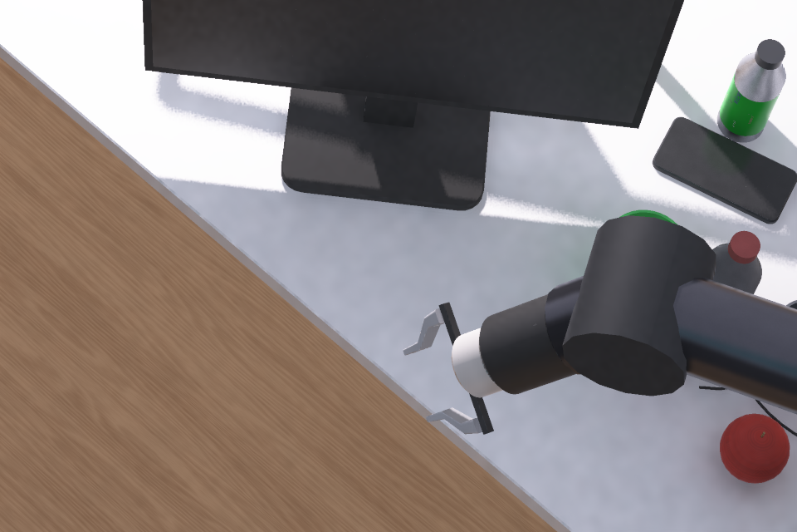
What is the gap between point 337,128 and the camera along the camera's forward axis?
2478 millimetres

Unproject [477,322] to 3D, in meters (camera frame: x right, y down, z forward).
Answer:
(0.083, 0.060, 2.401)

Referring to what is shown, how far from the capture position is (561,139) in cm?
250.6

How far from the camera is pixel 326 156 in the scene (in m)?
2.461

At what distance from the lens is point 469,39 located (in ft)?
7.531

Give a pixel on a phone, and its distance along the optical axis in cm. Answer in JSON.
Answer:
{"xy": [725, 169], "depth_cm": 249.6}

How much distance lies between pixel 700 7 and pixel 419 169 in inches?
15.56

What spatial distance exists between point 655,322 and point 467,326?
550mm

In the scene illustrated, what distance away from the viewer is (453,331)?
2029 mm

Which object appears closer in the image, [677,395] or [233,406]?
[677,395]

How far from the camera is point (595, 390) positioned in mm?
2378

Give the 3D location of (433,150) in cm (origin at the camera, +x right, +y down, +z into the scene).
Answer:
(3.8, -12.5, 247.5)

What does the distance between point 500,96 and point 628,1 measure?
23.0cm

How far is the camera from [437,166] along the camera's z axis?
246.7 cm

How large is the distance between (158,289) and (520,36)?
1.067 m

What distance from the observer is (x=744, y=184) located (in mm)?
2490

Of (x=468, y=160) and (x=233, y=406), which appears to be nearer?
(x=468, y=160)

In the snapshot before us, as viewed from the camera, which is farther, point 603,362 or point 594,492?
point 594,492
